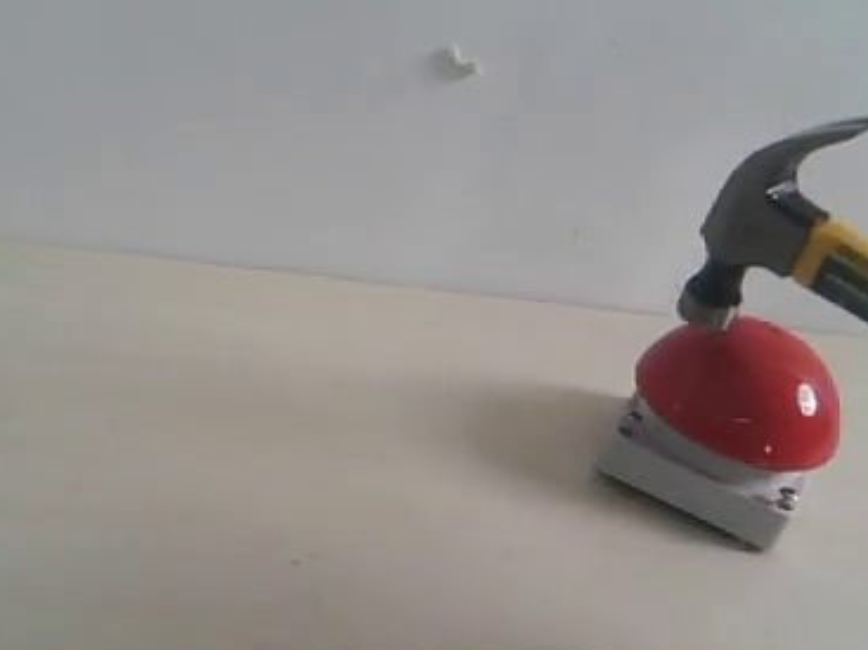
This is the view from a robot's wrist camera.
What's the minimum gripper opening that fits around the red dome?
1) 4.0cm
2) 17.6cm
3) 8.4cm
3
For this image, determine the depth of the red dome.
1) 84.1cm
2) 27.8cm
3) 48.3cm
3
